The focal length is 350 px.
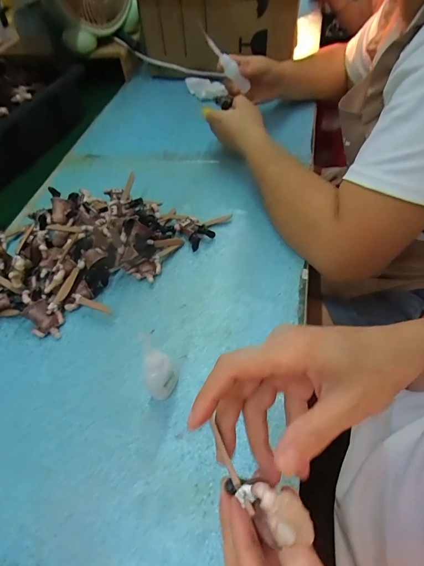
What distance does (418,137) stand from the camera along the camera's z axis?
0.336m

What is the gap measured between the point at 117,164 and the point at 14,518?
0.497 metres

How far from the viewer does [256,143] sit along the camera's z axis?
460mm

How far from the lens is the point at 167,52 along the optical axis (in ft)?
2.396

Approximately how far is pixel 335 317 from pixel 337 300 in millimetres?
32

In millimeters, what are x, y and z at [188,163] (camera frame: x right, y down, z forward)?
(-39, -200, 586)

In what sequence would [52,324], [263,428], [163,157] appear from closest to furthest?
1. [263,428]
2. [52,324]
3. [163,157]

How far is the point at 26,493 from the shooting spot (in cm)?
29.8

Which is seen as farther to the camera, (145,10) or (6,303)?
(145,10)

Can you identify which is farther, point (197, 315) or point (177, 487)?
point (197, 315)

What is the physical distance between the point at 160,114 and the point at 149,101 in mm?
90

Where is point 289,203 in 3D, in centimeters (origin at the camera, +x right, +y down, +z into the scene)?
(9.4, -9.7, 42.7)

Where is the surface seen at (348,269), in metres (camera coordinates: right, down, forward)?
(0.164, -0.016, 0.421)

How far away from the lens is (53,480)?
304 mm

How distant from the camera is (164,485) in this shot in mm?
299

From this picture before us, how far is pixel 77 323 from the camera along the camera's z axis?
40.5 cm

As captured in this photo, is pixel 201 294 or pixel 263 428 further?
pixel 201 294

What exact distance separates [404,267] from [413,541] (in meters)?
0.367

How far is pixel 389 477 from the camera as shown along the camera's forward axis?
34.7 cm

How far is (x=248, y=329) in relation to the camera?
38.9 cm

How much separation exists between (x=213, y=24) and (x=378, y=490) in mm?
802

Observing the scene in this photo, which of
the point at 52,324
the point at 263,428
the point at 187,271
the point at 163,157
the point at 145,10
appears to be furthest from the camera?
the point at 145,10

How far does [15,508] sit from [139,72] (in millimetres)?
816
